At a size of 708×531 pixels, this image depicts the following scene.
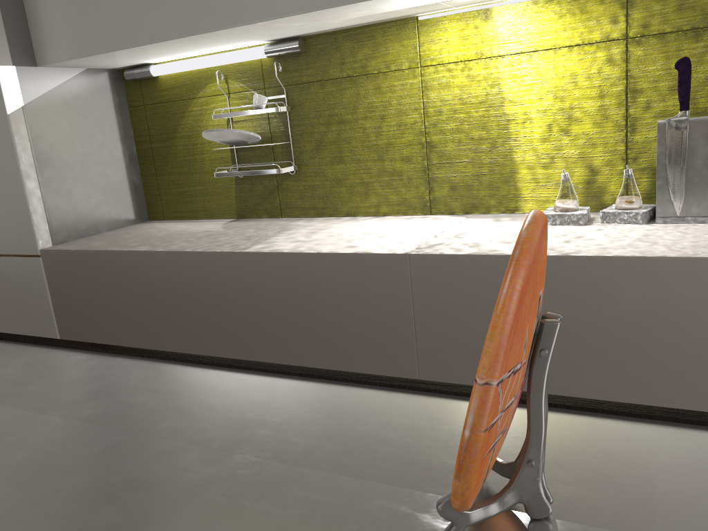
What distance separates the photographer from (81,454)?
52cm

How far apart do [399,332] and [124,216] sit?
49.9 inches

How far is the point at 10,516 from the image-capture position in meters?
0.44

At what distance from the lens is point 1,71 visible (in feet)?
5.86

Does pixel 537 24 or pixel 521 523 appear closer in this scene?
pixel 521 523

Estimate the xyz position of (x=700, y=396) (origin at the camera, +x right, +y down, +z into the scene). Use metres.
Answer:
(0.64, 0.24, 1.14)

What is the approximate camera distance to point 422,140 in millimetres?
1738

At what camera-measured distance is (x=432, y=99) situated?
1.69 meters

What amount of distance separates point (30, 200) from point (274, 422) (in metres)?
1.65

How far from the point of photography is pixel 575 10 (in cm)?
148

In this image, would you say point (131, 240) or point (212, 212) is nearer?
point (131, 240)

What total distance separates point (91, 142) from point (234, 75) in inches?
21.5

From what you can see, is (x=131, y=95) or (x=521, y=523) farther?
(x=131, y=95)

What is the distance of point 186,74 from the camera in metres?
2.05

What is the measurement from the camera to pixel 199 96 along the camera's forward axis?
2.05 metres

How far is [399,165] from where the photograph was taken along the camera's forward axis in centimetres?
179

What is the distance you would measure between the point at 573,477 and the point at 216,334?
1339 mm

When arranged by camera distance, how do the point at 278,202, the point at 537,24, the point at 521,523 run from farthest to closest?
the point at 278,202, the point at 537,24, the point at 521,523

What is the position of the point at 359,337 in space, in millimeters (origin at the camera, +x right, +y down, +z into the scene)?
(12, 171, 1448)

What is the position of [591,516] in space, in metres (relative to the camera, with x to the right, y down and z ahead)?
(0.15, 0.16, 0.38)

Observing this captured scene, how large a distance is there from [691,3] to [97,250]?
64.9 inches

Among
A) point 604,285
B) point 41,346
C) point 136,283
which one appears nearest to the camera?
point 41,346

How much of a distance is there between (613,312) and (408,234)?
54 centimetres
